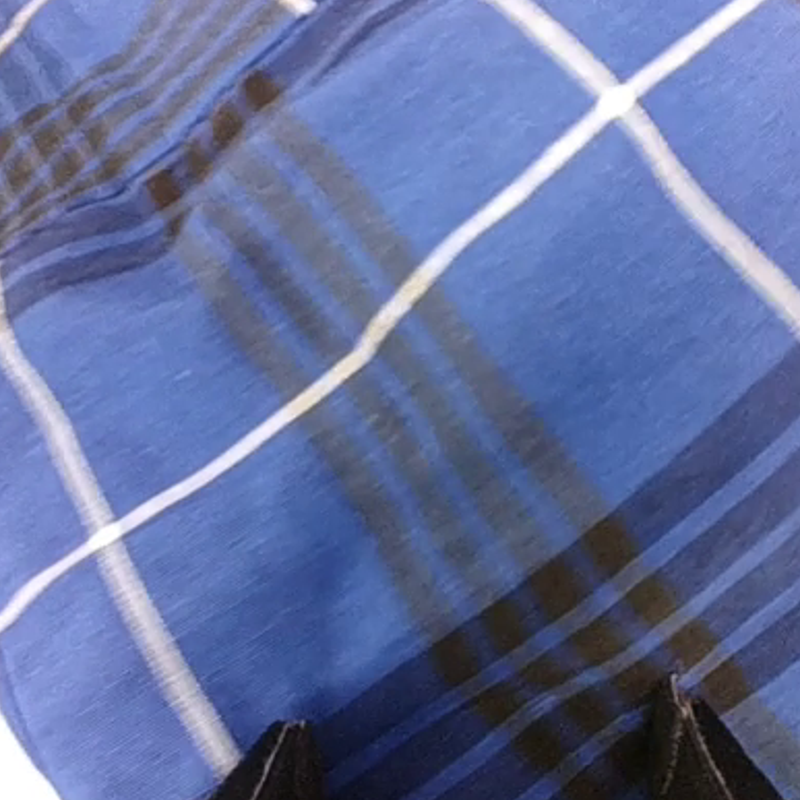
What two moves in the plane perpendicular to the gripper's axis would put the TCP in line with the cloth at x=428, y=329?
To line the gripper up with the cloth at x=428, y=329 in its own frame, it should move 0.006 metres left and 0.051 metres up.
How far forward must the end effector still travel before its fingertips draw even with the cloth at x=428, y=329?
I'd say 0.035 metres.
